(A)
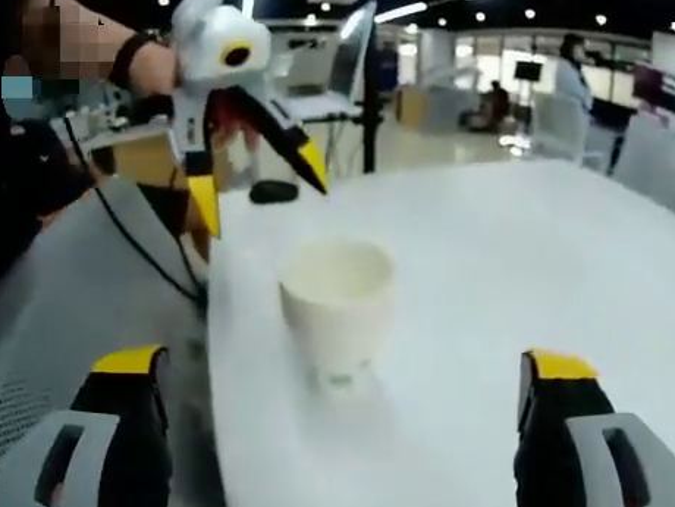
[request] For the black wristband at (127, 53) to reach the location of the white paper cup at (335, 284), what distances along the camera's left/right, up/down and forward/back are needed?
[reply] right by 8.2 inches / down by 8.0 inches / back by 1.5 inches
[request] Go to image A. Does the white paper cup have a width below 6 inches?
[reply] yes
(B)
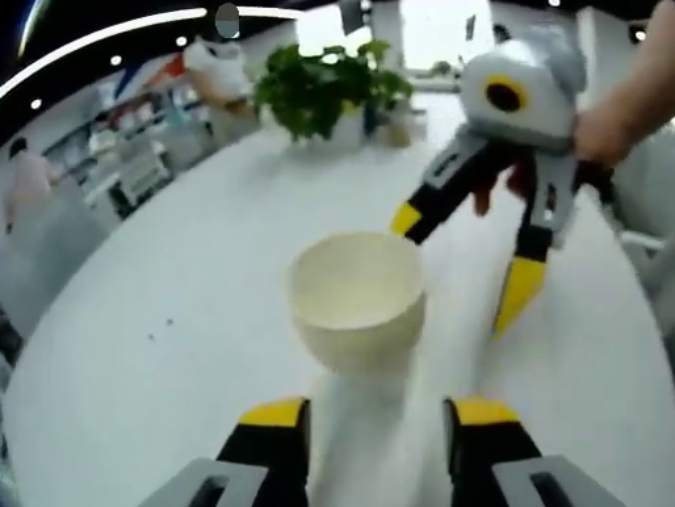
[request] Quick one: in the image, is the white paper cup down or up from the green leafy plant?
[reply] down
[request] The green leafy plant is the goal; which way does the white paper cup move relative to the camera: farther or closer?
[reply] farther
